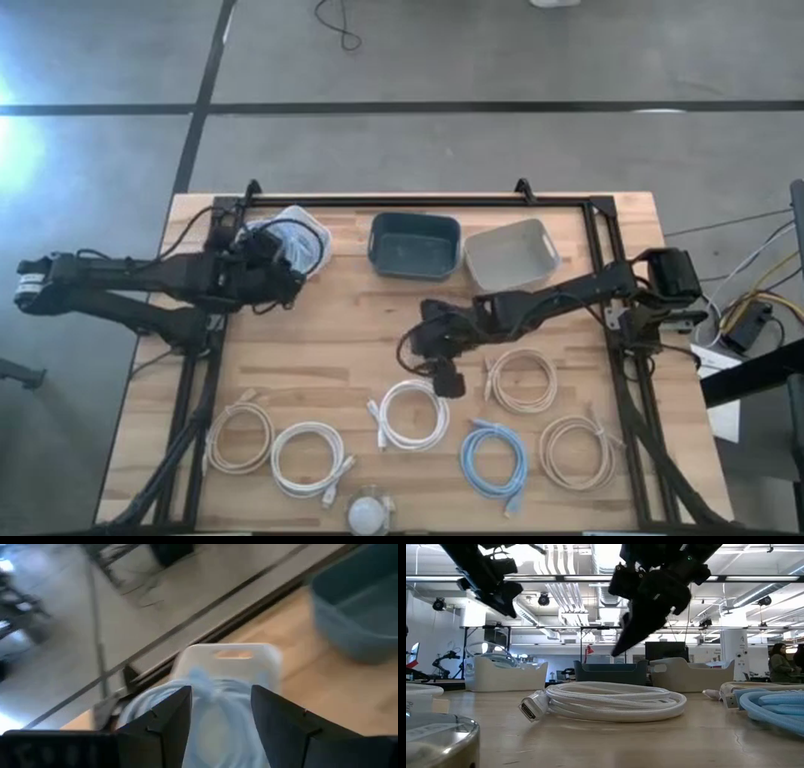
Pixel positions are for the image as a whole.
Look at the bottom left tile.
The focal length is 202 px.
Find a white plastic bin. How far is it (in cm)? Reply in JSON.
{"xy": [230, 665], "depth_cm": 29.7}
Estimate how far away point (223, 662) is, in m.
0.30
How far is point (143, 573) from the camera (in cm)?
266.1
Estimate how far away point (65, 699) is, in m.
1.84
